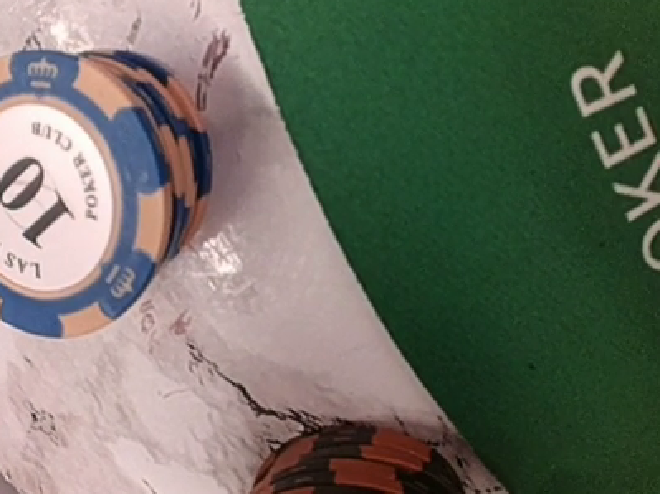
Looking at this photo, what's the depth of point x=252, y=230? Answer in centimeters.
9.2
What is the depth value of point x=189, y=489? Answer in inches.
4.2
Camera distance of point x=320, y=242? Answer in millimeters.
91
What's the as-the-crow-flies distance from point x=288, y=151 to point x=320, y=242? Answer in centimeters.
1.5
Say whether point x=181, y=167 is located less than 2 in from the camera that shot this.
no
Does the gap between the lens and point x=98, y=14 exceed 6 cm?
yes
